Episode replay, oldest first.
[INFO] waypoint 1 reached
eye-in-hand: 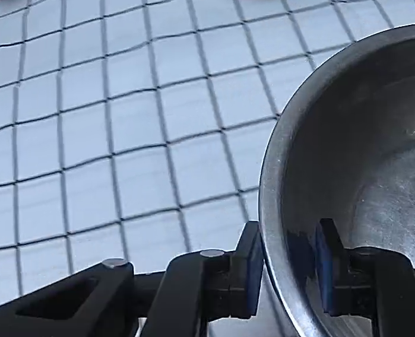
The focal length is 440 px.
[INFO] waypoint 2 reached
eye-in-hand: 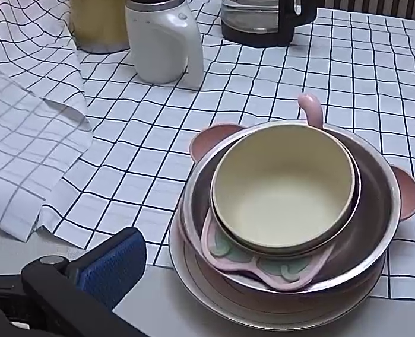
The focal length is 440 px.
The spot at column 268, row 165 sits 38 cm from the camera.
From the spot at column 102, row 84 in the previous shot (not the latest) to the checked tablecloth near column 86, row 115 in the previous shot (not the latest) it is 3 cm.
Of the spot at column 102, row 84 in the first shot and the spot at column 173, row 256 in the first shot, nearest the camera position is the spot at column 173, row 256 in the first shot.
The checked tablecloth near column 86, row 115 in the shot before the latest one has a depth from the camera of 32 cm.
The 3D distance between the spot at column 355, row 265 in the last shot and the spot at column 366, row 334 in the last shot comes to 9 cm.
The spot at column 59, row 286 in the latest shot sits 9 cm from the camera.
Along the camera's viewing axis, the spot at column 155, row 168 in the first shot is 29 cm out.
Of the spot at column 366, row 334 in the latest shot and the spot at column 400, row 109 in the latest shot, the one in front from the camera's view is the spot at column 366, row 334 in the latest shot.
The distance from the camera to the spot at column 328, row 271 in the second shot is 32 cm.
